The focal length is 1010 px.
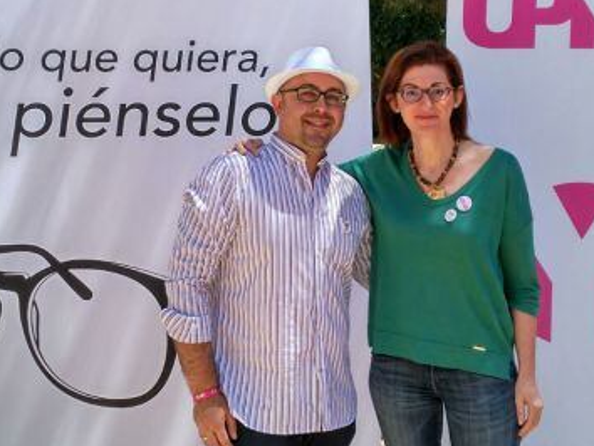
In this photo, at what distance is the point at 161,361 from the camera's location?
3.03 metres

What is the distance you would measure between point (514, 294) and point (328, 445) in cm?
57

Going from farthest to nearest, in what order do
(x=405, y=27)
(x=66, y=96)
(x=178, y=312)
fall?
(x=405, y=27) > (x=66, y=96) > (x=178, y=312)

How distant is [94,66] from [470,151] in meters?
1.18

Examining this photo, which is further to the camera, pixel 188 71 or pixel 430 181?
pixel 188 71

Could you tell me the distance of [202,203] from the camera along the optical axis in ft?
7.39

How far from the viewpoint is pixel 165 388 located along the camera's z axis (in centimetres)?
304

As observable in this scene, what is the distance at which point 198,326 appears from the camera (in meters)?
2.26

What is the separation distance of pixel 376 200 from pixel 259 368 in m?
0.49

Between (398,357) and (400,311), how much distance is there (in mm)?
120

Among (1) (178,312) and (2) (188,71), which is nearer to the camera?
(1) (178,312)

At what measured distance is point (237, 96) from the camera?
3043 millimetres

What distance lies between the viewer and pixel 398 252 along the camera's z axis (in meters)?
2.37

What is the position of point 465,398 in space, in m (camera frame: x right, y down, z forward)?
(0.39, 0.41, 2.36)

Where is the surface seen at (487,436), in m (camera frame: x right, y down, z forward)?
(0.44, 0.49, 2.36)

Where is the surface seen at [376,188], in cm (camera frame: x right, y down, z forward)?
(19, -8, 245)

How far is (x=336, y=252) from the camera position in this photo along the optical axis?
236 cm

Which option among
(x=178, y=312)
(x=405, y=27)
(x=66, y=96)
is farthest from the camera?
(x=405, y=27)

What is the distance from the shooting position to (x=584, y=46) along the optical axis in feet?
9.71

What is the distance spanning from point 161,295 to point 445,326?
101 centimetres

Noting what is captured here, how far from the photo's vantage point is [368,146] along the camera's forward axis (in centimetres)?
307

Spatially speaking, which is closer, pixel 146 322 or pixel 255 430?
pixel 255 430

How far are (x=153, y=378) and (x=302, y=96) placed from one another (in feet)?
3.59
